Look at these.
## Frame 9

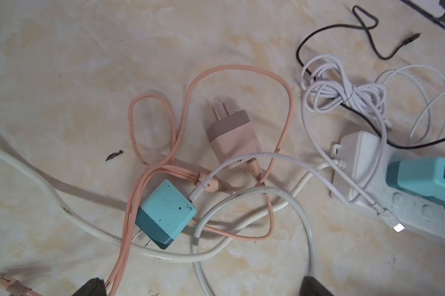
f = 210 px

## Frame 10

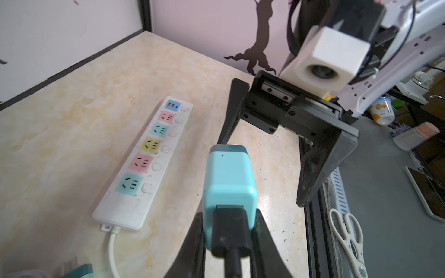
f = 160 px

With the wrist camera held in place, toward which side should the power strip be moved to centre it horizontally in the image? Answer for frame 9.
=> left
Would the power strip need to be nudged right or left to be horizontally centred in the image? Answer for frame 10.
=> right
